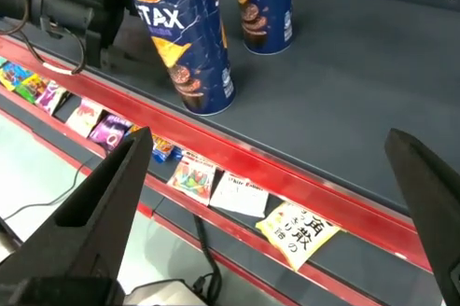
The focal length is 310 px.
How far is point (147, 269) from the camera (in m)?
1.18
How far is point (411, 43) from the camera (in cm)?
37.0
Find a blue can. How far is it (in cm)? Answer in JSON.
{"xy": [175, 3], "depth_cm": 23.0}
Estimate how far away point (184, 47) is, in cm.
26.5
